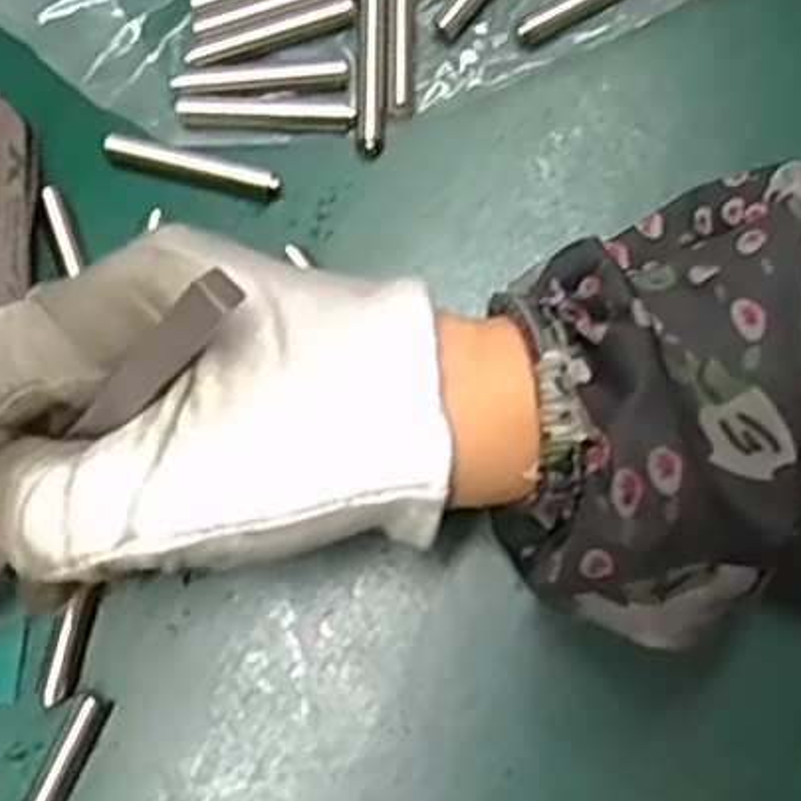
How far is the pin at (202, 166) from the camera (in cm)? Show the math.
Endpoints: (102, 144), (281, 189)
Physical size ≈ 4.9 cm
Apparent size = √((281 - 102)² + (189 - 144)²) = 185 px
Focal length ≈ 1130 px
Depth = focal length · physical size / apparent size = 1130 · 4.9 / 185 = 29.9 cm
